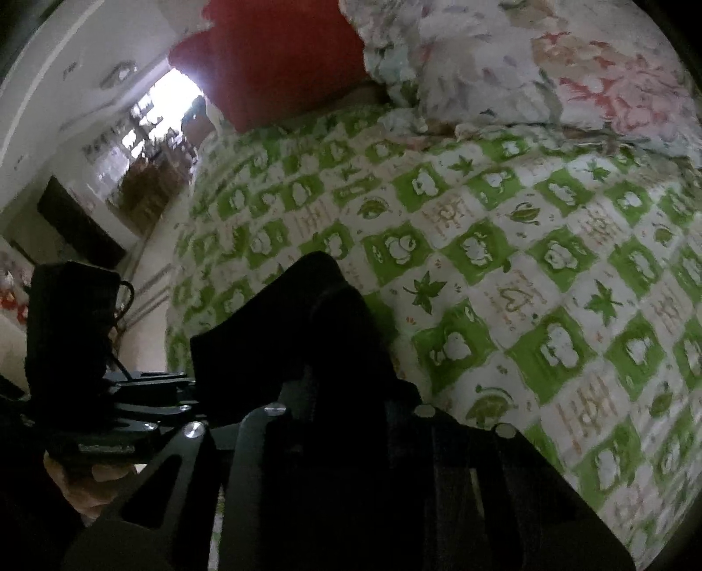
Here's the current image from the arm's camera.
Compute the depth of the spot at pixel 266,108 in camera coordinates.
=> 25.8 cm.
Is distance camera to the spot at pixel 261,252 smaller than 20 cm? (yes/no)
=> No.
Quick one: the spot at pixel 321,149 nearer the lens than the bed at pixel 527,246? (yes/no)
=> No.
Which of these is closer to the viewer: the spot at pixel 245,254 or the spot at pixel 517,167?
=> The spot at pixel 517,167.
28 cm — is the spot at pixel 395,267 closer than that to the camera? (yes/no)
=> Yes.
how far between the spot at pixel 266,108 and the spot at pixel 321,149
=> 8.9 cm.
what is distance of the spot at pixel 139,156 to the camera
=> 289.6 cm.
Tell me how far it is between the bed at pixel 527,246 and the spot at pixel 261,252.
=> 21.7 cm.
